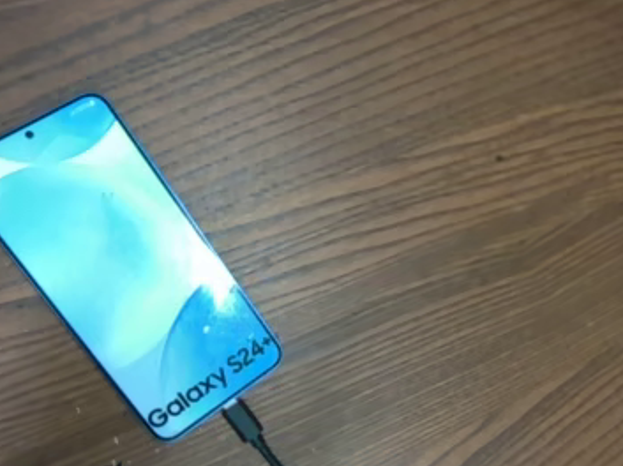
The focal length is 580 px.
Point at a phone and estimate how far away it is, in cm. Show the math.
Location: (69, 195)
Endpoints: (19, 127), (227, 404)
Apparent size = √((227 - 19)² + (404 - 127)²) = 346 px
Physical size ≈ 15.8 cm
Distance from the camera = focal length · physical size / apparent size = 580 · 15.8 / 346 = 26.5 cm
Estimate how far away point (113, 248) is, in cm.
27.0
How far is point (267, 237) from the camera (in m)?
0.302
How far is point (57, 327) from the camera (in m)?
0.268
